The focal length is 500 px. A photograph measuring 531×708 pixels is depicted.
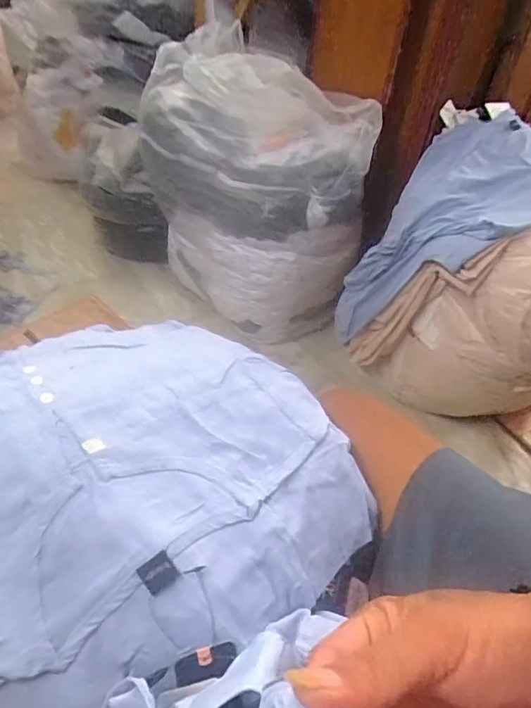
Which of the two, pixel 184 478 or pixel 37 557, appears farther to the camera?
pixel 184 478

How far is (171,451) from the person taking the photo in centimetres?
45.0

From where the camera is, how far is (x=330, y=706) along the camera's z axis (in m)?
0.19

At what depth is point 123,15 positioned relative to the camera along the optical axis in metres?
1.45

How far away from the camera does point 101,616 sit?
37.2 centimetres

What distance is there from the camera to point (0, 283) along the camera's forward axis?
1435 millimetres

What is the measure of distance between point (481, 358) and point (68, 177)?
61.07 inches

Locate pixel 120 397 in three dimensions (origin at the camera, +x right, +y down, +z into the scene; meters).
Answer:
(-0.136, 0.041, 0.473)

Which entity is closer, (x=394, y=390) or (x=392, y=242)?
(x=392, y=242)

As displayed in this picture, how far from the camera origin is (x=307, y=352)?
1423 mm

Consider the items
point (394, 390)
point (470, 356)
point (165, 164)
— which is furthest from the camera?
point (394, 390)

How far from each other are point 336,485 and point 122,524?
0.20 metres

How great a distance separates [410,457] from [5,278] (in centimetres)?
133.0

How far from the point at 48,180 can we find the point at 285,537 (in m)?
1.92

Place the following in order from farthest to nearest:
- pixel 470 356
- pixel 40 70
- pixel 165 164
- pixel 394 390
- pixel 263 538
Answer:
1. pixel 40 70
2. pixel 394 390
3. pixel 165 164
4. pixel 470 356
5. pixel 263 538

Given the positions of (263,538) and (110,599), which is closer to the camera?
(110,599)

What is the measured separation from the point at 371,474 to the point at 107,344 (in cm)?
31.9

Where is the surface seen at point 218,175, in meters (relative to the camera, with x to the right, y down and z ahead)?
(-0.108, -0.414, 1.169)

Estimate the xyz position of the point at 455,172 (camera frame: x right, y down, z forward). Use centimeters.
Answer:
(39.7, -37.9, 105.1)

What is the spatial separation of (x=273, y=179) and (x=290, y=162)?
0.05 meters

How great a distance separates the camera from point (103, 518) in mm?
396

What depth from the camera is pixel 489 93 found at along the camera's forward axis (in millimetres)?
1231

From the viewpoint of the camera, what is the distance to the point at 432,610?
0.710 feet
